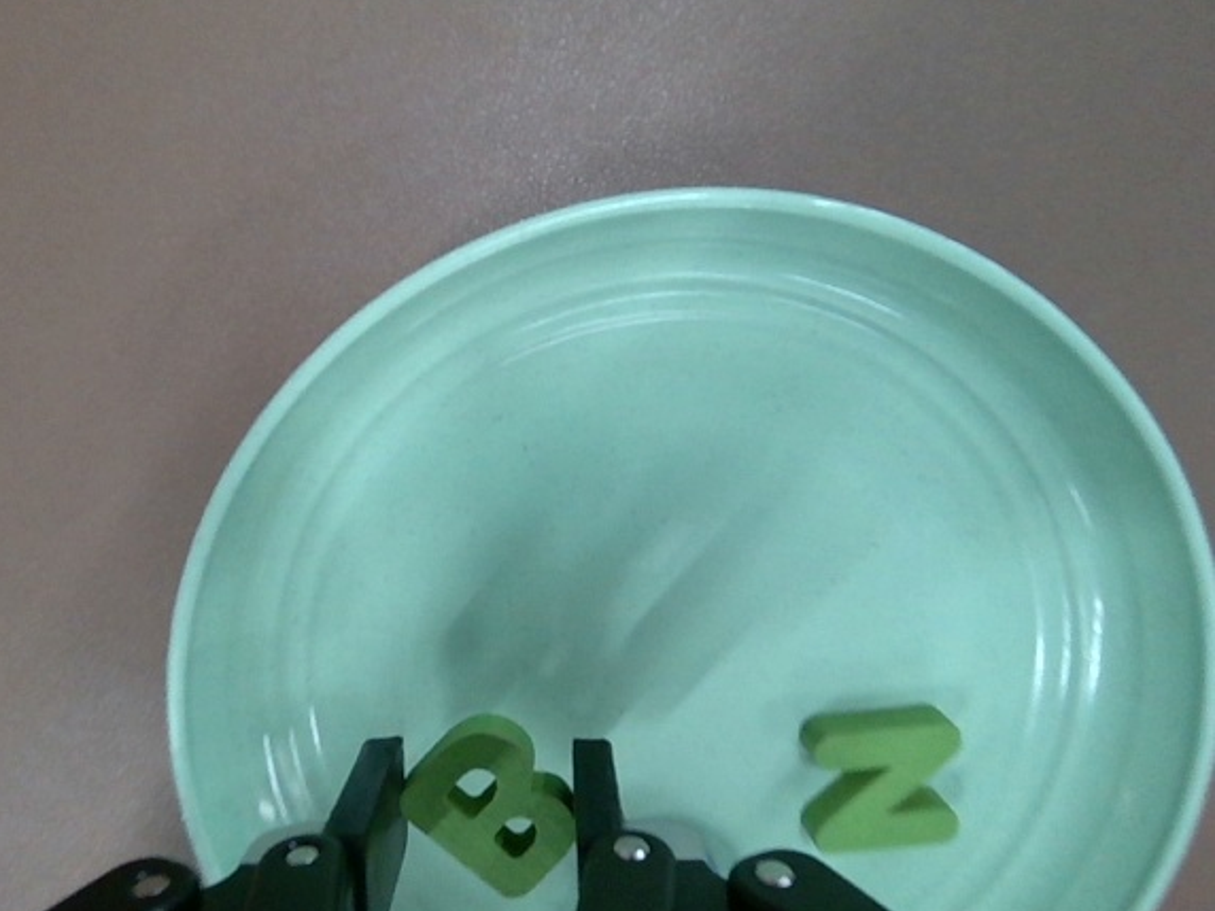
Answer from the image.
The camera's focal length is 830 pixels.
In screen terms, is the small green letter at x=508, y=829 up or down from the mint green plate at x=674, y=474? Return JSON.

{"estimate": "down"}

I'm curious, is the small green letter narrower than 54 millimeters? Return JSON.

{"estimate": true}

